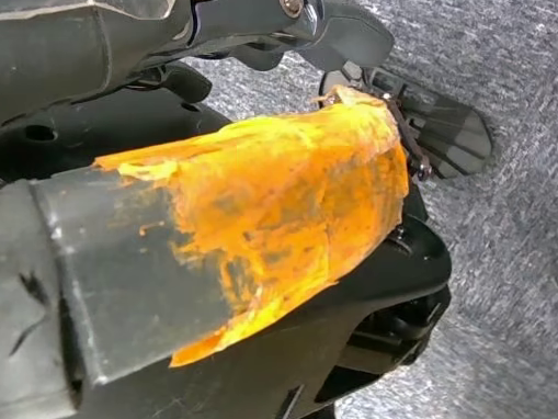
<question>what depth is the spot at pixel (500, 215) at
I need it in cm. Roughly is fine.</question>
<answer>about 54 cm</answer>
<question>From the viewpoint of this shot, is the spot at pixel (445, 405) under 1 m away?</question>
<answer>yes</answer>
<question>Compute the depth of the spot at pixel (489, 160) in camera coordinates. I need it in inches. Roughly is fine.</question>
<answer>about 21 in</answer>
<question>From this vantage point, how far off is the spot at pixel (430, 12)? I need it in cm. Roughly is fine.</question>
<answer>about 51 cm</answer>
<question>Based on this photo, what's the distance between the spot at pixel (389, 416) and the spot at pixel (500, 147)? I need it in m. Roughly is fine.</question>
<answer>about 0.43 m</answer>
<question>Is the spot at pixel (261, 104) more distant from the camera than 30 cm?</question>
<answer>yes</answer>
